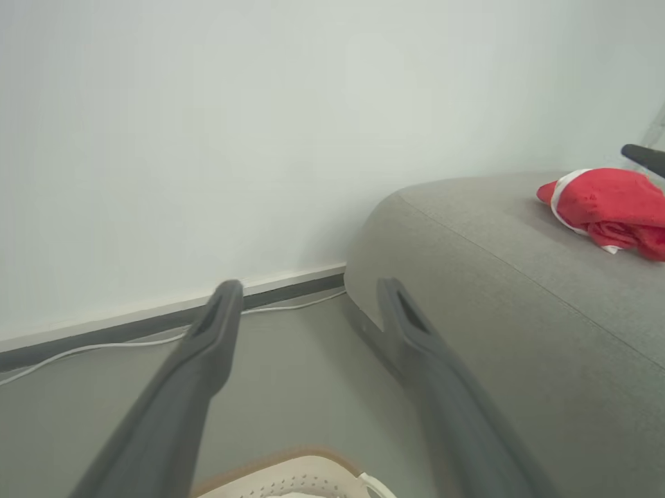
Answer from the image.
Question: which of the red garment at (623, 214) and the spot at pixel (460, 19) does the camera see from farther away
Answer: The spot at pixel (460, 19)

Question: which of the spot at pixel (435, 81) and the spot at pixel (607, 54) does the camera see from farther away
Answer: The spot at pixel (607, 54)

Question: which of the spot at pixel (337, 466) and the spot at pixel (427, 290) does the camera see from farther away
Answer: The spot at pixel (427, 290)

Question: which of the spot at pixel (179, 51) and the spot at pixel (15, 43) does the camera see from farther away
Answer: The spot at pixel (179, 51)

